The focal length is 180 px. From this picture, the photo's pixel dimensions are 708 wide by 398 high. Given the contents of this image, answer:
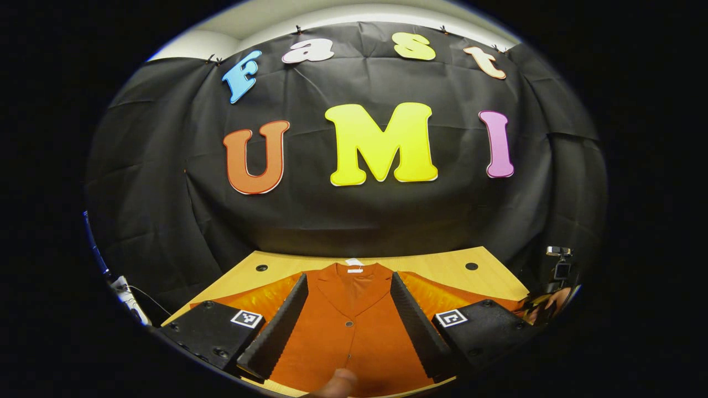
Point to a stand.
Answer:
(560,265)

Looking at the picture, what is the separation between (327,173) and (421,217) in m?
0.356

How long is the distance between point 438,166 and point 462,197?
0.476 ft

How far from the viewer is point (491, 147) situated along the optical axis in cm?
45.0

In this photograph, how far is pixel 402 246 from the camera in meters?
0.638

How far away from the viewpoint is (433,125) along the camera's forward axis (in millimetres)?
475

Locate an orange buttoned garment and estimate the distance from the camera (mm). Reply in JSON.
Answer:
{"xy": [345, 331], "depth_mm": 305}

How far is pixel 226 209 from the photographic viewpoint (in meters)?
0.630

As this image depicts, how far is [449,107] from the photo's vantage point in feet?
1.473

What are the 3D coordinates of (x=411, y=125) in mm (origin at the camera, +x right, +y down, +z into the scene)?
(184, -278, 485)

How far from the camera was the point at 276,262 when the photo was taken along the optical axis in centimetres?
67.8

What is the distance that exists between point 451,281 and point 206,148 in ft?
3.692

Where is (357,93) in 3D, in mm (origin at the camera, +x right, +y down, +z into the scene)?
(16, -416, 480)

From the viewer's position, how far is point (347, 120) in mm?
504

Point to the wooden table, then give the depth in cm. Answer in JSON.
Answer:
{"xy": [431, 265], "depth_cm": 55.6}

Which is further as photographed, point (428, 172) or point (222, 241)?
point (222, 241)

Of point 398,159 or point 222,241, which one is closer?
point 398,159

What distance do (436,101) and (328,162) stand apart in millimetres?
442

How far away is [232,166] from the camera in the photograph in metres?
0.582
